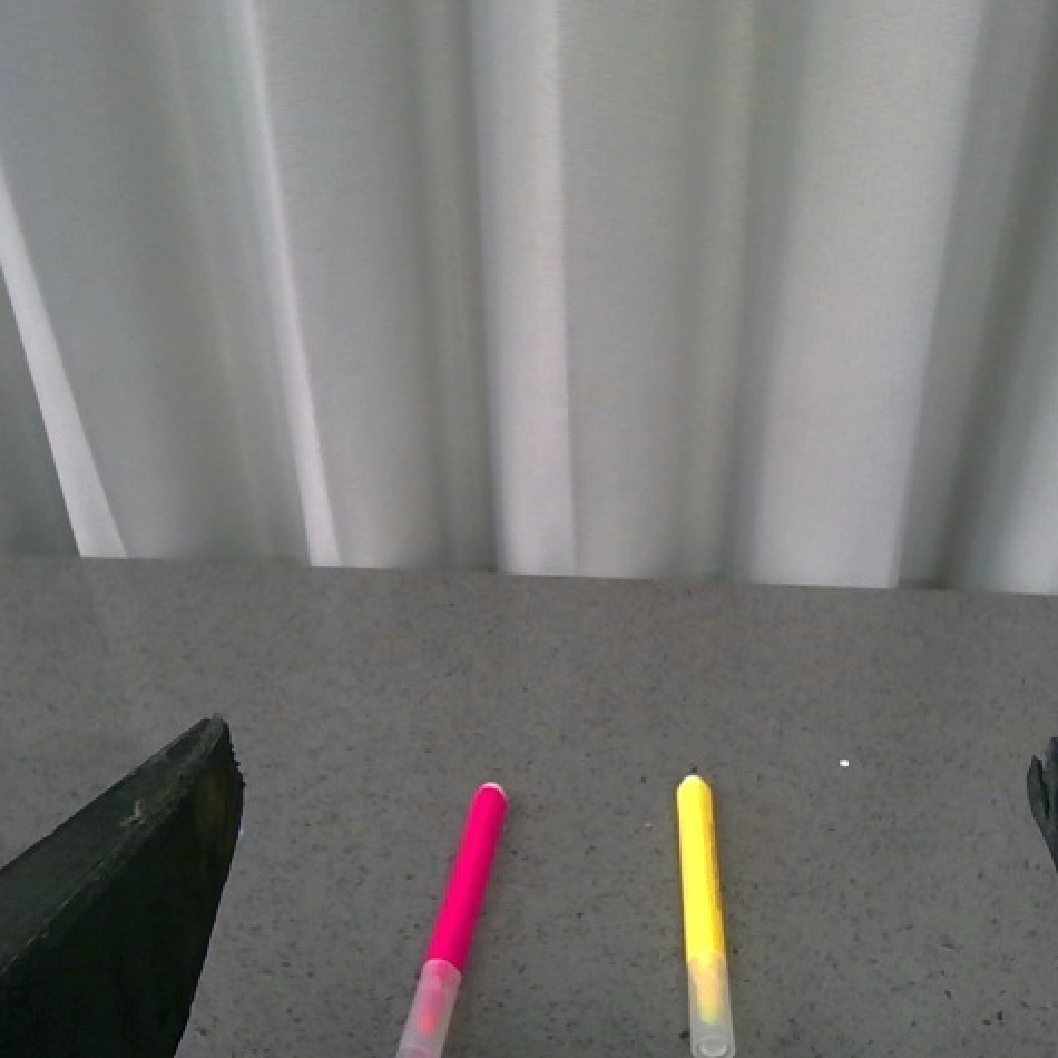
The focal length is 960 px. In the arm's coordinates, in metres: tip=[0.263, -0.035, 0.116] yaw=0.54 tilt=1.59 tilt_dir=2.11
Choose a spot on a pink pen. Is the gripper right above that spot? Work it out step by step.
Pink pen: at (428, 1019)
Where the gripper would land: below the picture
Error right in the picture ≈ -0.065 m
Error up in the picture ≈ 0.142 m
Picture right, in the arm's axes = (cos(yaw), sin(yaw)) = (cos(0.54), sin(0.54)) = (0.858, 0.514)
Picture up, in the arm's axes = (-sin(yaw), cos(yaw)) = (-0.514, 0.858)
Move = error right · picture right + error up · picture up = -0.065 · (0.858, 0.514) + 0.142 · (-0.514, 0.858) = (-0.129, 0.088) m
Goal = tip + move = (0.263, -0.035) + (-0.129, 0.088) = (0.134, 0.053) m
Length of the move = √((-0.129)² + 0.088²) = 0.156 m
Lined up (within 0.02 m)? 0.156 ≥ 0.02, so no
